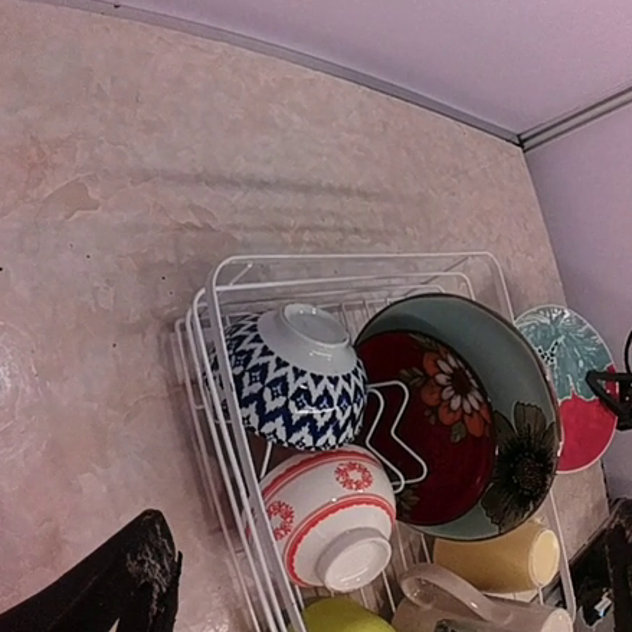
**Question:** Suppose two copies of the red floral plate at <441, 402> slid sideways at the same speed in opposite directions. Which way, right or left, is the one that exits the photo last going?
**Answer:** Left

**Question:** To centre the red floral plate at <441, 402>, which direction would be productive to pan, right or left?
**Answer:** Right

